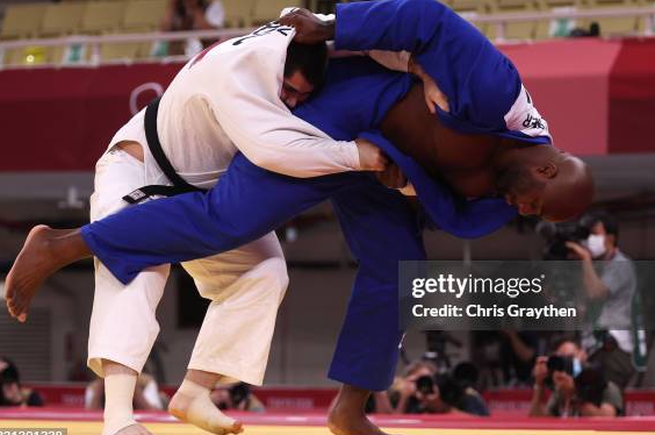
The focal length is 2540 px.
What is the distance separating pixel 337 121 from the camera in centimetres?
577

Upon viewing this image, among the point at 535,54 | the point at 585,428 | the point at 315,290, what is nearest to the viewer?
the point at 585,428

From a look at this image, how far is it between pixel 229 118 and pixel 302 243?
47.5 ft

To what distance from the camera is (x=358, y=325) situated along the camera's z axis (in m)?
6.09

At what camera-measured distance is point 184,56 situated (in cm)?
1570

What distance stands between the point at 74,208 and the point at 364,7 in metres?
15.1

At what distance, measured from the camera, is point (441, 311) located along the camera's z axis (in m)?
6.03

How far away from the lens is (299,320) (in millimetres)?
19892

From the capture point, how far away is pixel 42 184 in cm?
1804

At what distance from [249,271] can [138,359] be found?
0.50 m

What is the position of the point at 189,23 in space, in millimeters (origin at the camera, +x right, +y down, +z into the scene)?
(-901, -1266, 16627)

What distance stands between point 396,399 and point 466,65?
23.8ft

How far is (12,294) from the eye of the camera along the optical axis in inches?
228

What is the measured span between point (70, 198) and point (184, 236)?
12558mm

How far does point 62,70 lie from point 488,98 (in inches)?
438

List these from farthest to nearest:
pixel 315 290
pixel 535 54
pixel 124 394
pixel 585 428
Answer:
pixel 315 290 > pixel 535 54 > pixel 585 428 > pixel 124 394

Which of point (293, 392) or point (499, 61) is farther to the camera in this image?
point (293, 392)

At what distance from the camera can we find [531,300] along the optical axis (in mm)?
5940

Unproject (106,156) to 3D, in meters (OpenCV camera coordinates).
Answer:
(-0.53, -0.15, 6.06)

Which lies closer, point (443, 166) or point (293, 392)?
point (443, 166)

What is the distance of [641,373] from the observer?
1502 cm

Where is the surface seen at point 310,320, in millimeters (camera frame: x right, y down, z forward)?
(-132, 806, 19923)

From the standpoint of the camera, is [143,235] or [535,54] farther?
[535,54]
